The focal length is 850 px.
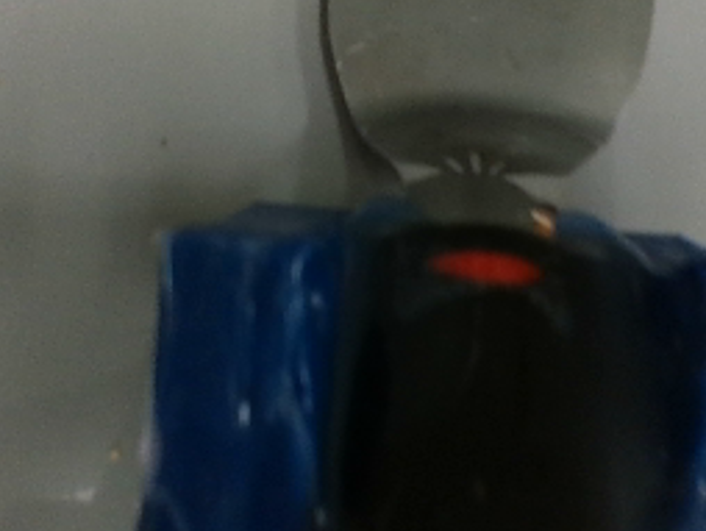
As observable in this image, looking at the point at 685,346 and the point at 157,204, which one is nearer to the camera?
the point at 685,346

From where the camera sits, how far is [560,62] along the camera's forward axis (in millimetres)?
108

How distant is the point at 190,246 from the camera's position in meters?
0.061

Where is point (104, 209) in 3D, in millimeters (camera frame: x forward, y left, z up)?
(113, 32, 7)

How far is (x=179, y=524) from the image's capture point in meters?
0.061

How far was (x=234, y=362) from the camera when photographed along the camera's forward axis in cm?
6.0

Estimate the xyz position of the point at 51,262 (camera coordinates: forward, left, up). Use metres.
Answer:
(0.112, 0.039, 0.000)

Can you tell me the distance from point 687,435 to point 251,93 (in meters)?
0.076

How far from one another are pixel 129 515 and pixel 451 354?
57 mm

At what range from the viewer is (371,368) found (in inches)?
2.71

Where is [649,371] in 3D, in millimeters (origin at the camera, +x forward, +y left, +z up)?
(65, -23, -8)

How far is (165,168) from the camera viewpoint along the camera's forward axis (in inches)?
4.50

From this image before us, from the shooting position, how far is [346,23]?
0.367ft

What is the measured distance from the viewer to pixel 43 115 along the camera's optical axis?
0.117 meters

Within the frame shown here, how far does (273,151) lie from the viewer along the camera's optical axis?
11.4cm

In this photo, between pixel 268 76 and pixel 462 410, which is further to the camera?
pixel 268 76

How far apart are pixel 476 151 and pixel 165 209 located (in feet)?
0.136

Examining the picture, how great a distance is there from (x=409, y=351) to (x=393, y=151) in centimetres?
4.4

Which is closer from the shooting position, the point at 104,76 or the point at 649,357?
the point at 649,357
